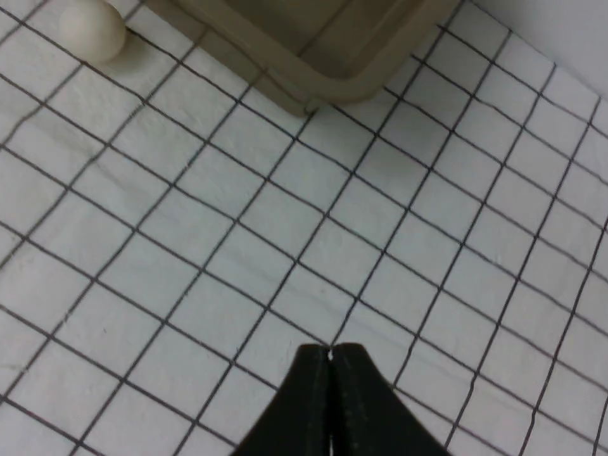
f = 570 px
**Question:** How far off is pixel (202, 144) from whoever took this picture in cm? Round it.
**Answer:** 39 cm

**Question:** How far off is pixel (67, 431) from whoever took this picture in cm? Round it.
**Answer:** 31 cm

**Question:** How far off is pixel (51, 346) from whoever took this picture in cm? Round it.
**Answer:** 33 cm

**Question:** How far off is pixel (99, 416) from whoever took this picture in cm? Round it.
**Answer:** 32 cm

**Question:** How far off is pixel (196, 278) from whoever took this picture in cm? Round it.
**Answer:** 36 cm

**Question:** How far off is pixel (165, 415) from whoever took this picture in cm? Round it.
**Answer:** 33 cm

